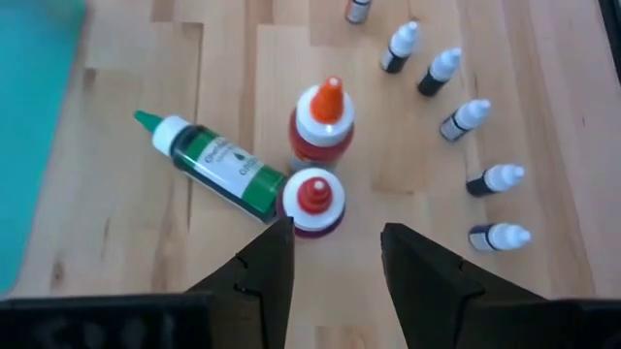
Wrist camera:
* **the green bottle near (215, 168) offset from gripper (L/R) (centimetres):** left by 7.2
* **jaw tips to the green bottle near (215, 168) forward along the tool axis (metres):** 0.091
